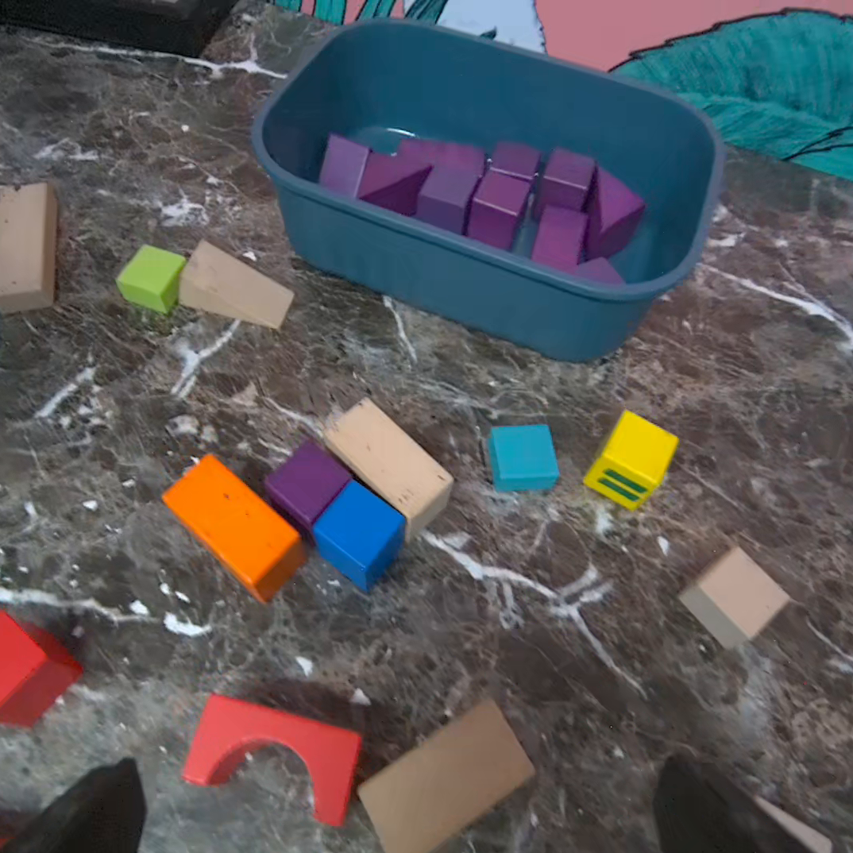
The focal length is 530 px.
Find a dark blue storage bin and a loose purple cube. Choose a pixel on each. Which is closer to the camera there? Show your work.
Dark blue storage bin: pixel (459, 281), depth ~ 28.4 cm
Loose purple cube: pixel (308, 485), depth ~ 24.3 cm
Compare the depths: 24.3 < 28.4
Answer: loose purple cube
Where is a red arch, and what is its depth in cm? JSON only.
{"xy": [288, 730], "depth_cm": 19.9}
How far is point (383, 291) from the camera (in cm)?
32.0
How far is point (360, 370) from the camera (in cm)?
30.7
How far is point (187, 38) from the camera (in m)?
0.419
